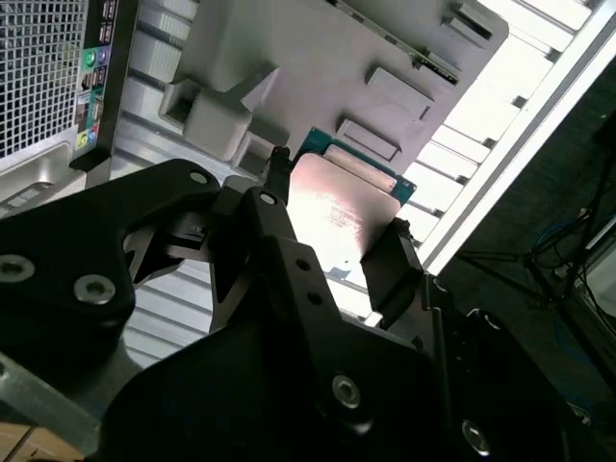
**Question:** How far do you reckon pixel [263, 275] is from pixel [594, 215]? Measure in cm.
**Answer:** Approximately 132.0 centimeters.

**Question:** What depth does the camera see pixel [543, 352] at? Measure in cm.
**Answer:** I'd estimate 158.6 centimeters.

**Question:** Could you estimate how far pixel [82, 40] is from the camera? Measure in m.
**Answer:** 0.266 meters or so.

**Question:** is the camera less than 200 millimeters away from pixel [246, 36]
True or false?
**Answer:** False

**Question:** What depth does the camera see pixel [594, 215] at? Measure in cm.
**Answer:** It's roughly 109.7 centimeters from the lens.

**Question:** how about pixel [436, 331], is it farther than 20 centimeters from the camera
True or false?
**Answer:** False

